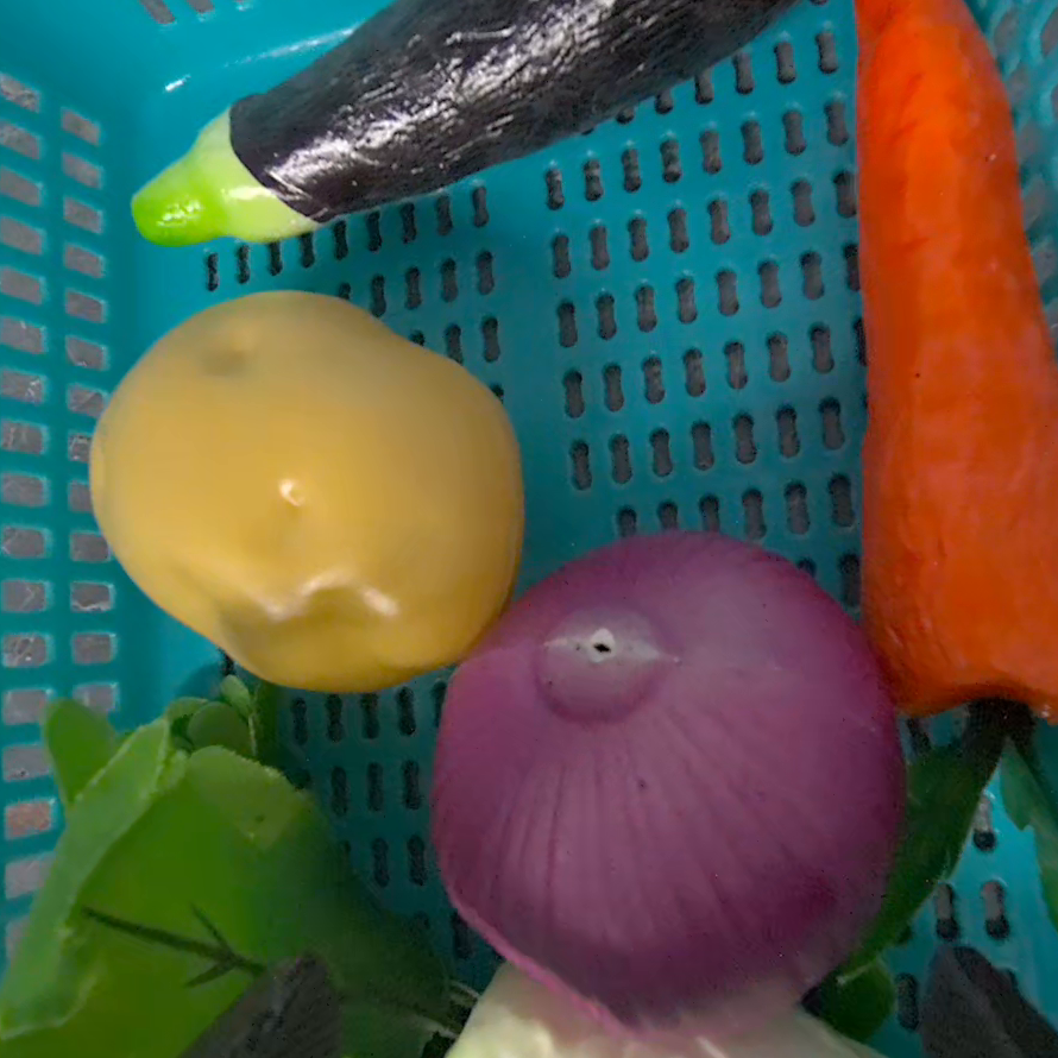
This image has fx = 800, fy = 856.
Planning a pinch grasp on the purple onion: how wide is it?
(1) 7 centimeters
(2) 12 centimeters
(1)
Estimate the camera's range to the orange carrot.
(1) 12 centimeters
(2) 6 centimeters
(1)
